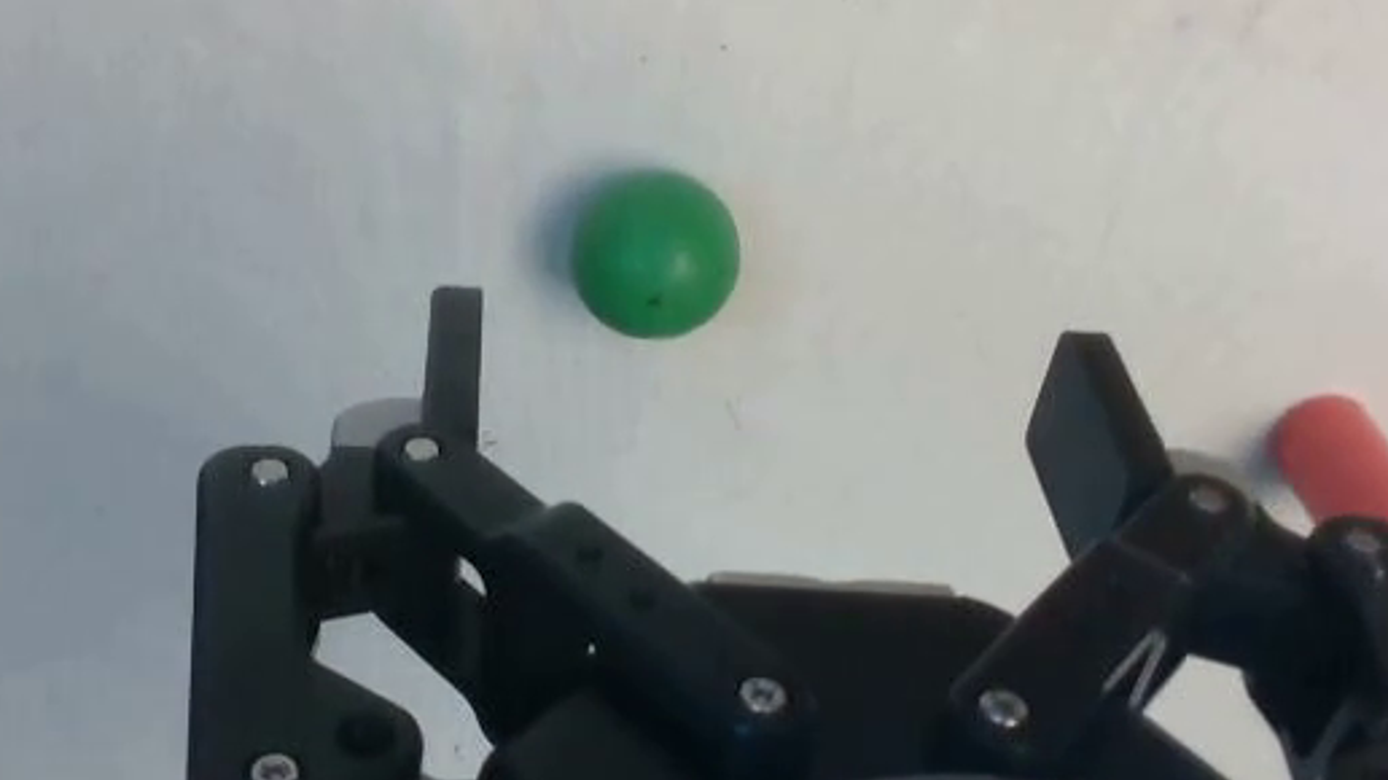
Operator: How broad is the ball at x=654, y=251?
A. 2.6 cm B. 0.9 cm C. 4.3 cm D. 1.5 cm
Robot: C
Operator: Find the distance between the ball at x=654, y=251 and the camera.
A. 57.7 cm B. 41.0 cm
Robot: B
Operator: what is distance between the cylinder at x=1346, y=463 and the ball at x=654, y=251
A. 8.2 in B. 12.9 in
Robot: A
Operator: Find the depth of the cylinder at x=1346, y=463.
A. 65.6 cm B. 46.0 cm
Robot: B
